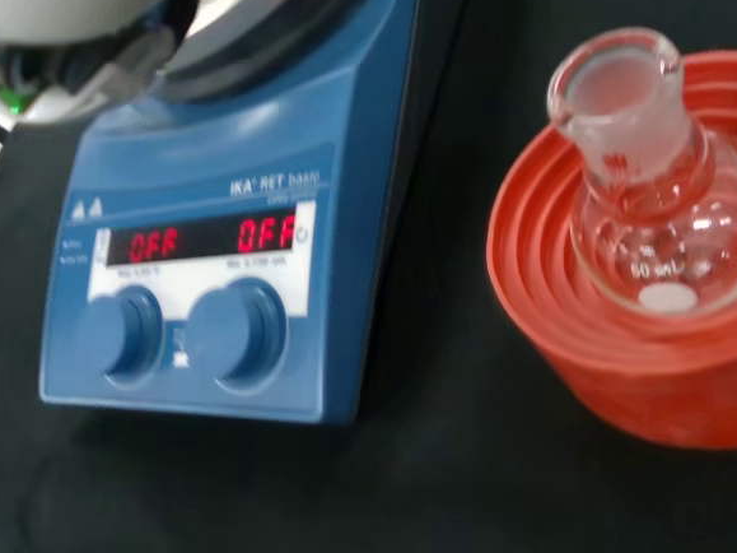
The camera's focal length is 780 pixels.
Has pixel (168, 106) got more than 0.8 metres of space between it and the camera? True or false? false
The blue hotplate near (227, 236) is how far from the camera? I need it in m. Just the number. 0.286
How far into the scene is the red ribbed stand near (635, 352), counting from the camera? I need it in m. Just the number. 0.179
checking depth order, pixel (535, 210) or pixel (8, 177) nearer the camera? pixel (535, 210)
Quick check: how far is pixel (8, 177) from the red ribbed stand near (635, 352)? I need it in m. Just the number. 0.484
Distance of the blue hotplate near (227, 236) relative to pixel (535, 210)? I need it in m. Just the number. 0.118
